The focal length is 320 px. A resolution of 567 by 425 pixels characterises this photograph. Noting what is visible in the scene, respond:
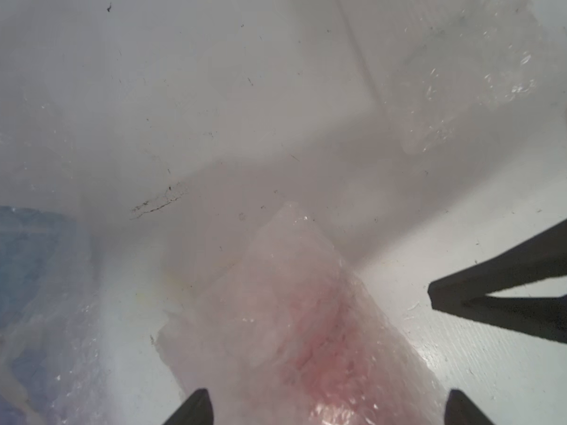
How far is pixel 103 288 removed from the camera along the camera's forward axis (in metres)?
0.199

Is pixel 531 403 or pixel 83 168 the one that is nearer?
pixel 83 168

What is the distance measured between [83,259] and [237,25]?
17.6cm

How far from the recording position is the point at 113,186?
20.3cm

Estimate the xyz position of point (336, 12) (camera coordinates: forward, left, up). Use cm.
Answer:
(22.9, -3.9, 13.7)

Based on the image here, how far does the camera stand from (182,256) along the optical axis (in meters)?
0.208

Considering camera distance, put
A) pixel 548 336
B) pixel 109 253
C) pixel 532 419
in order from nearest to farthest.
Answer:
pixel 548 336, pixel 109 253, pixel 532 419

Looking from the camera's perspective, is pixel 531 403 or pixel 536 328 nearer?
pixel 536 328

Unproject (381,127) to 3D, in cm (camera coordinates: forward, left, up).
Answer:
(22.9, -7.3, 5.8)

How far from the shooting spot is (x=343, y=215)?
0.223m

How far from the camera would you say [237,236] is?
0.698 ft

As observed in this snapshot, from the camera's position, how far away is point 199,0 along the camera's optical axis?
0.219m

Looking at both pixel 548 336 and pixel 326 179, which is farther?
pixel 326 179

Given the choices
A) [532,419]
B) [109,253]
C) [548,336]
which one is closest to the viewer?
[548,336]

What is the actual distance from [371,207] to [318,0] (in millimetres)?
146

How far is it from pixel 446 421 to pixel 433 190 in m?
0.176

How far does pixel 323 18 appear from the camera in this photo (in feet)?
0.748

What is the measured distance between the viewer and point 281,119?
8.66 inches

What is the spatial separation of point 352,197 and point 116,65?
0.177 meters

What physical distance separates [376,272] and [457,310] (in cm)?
6.9

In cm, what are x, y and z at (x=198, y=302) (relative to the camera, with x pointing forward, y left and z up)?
(20.5, 5.4, -5.4)

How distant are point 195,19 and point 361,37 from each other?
119 mm

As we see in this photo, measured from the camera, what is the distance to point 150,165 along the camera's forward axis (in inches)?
8.17
